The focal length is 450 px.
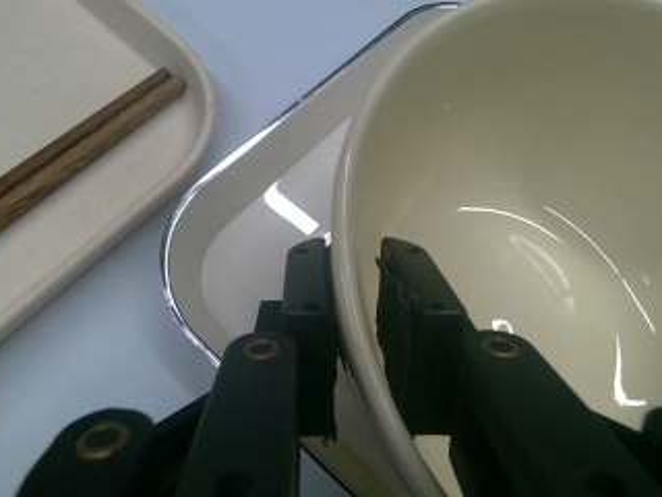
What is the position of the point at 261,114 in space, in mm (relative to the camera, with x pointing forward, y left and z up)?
(152, 24, 45)

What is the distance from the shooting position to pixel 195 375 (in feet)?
0.392

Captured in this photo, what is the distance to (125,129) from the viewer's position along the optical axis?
0.437 ft

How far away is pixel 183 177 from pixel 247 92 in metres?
0.046

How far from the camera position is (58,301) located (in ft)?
0.390

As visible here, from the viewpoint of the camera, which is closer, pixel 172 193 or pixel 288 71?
pixel 172 193

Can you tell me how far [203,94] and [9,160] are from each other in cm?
5.9

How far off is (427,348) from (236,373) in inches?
1.18

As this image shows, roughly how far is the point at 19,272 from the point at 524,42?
137 millimetres

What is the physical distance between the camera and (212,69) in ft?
0.505

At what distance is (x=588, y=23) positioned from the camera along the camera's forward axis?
97 mm

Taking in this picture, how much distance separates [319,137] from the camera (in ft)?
0.486

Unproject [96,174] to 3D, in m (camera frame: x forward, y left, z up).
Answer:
(0.130, 0.069, 0.022)

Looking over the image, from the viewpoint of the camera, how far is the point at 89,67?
0.141 meters

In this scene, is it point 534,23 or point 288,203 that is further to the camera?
point 288,203

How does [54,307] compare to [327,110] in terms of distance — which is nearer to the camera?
[54,307]

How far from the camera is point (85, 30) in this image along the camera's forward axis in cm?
14.5

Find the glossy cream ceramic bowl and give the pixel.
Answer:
(540,208)
